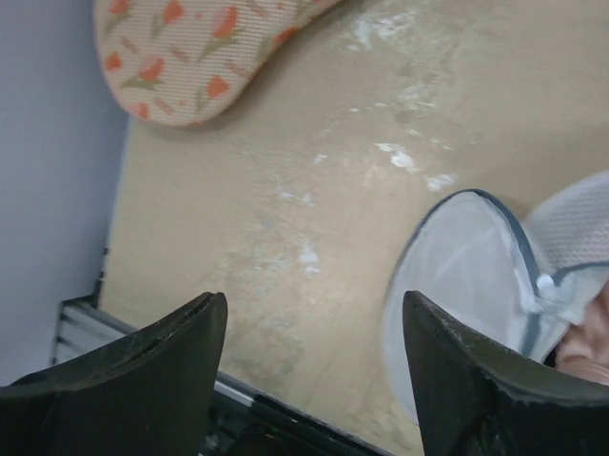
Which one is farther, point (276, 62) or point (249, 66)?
point (276, 62)

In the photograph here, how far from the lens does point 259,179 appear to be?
39.7 cm

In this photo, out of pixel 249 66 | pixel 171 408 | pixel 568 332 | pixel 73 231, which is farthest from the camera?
pixel 73 231

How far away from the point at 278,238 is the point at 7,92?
0.267 meters

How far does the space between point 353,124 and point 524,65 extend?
0.141m

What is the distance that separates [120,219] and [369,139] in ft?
0.959

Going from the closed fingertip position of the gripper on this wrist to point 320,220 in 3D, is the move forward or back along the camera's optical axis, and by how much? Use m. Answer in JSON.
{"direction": "forward", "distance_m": 0.228}

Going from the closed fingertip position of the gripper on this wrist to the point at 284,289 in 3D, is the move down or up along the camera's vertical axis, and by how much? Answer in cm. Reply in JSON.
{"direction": "down", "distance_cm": 3.3}

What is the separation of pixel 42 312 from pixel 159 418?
0.471m

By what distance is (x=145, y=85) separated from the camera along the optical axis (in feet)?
1.259

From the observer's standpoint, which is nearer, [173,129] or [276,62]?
[276,62]

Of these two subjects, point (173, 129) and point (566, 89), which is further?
point (173, 129)

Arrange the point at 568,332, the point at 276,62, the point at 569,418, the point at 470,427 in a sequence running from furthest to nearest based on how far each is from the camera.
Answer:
the point at 276,62 → the point at 568,332 → the point at 470,427 → the point at 569,418

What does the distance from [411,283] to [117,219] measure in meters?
0.330

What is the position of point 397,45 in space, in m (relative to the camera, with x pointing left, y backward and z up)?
(-0.078, -0.337, 0.152)

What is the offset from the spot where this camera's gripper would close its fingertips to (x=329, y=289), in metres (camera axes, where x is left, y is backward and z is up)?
(-0.020, -0.230, -0.031)

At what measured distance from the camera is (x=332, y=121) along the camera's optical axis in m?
0.364

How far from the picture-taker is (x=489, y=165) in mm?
316

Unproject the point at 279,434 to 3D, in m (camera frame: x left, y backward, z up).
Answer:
(0.024, -0.399, -0.202)

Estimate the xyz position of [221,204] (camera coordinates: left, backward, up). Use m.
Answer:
(0.082, -0.416, 0.023)

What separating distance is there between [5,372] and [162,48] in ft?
1.270

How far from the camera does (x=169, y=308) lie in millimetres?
452

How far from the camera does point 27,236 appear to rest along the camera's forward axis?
1.411 feet

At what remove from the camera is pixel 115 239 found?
1.555ft

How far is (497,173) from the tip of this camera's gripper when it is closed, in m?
0.234

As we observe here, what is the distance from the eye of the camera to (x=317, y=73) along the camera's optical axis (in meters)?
0.366

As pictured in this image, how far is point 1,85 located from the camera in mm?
368
